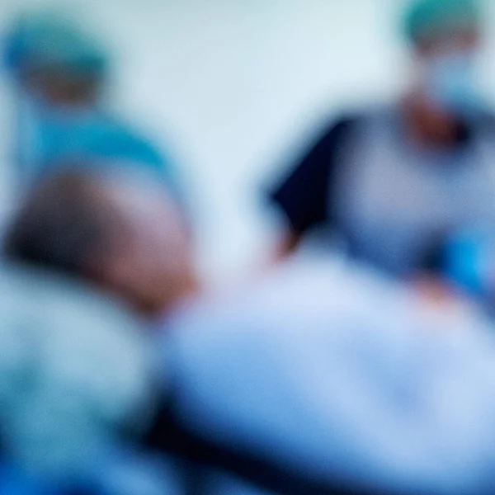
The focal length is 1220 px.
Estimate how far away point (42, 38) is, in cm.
260.2
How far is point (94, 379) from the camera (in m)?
1.700
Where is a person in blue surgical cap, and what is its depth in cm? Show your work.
Position in the image: (68, 101)
Edges: (20, 18), (168, 181)
Apparent span = √((168 − 20)² + (181 − 18)²) = 220 px
Real span ≈ 46.8 cm
Distance = focal length × real span / apparent span = 1220 × 46.8 / 220 = 259.5 cm
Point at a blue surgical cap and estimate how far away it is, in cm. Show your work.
Position in the image: (53, 44)
Edges: (7, 36), (107, 56)
Apparent span = √((107 − 7)² + (56 − 36)²) = 102 px
Real span ≈ 21.9 cm
Distance = focal length × real span / apparent span = 1220 × 21.9 / 102 = 261.9 cm
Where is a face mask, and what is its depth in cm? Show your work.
Position in the image: (452, 83)
Edges: (441, 55), (465, 115)
Apparent span = √((465 − 441)² + (115 − 55)²) = 65 px
Real span ≈ 13.4 cm
Distance = focal length × real span / apparent span = 1220 × 13.4 / 65 = 251.5 cm
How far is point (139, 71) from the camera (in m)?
2.735
